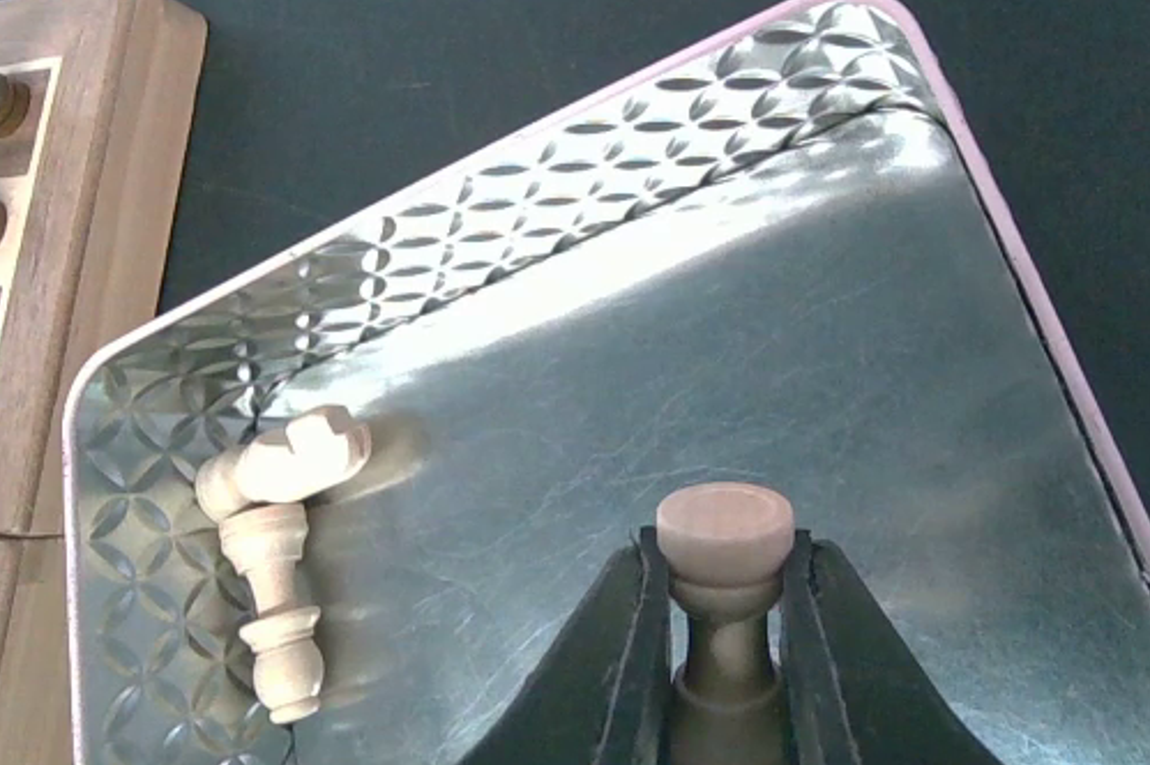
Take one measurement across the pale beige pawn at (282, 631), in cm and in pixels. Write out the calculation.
Real size ≈ 4.2 cm
Edges: (258, 507), (300, 717)
Apparent size = √((300 − 258)² + (717 − 507)²) = 214 px
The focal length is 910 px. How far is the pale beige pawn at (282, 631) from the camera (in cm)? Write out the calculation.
Distance = focal length × real size / apparent size = 910 × 4.2 / 214 = 17.9 cm
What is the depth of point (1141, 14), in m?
0.156
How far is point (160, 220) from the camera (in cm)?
23.3
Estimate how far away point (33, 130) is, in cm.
22.9
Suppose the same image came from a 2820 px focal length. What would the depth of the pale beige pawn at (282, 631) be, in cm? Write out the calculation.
Distance = focal length × real size / apparent size = 2820 × 4.2 / 214 = 55.3 cm
